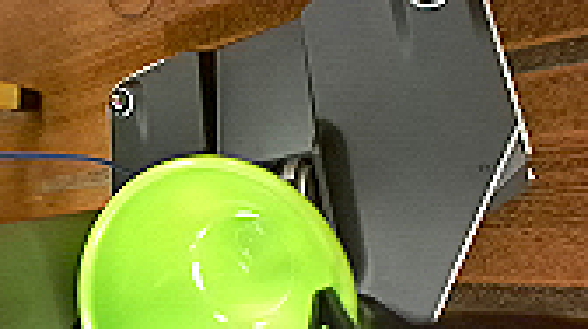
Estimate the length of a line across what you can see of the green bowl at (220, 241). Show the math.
Physical span: about 10.7 cm
Edges: (89, 241), (337, 241)
Apparent span = 337 - 89 = 248 px
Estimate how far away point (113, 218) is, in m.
0.140
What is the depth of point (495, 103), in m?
0.352
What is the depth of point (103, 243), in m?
0.139
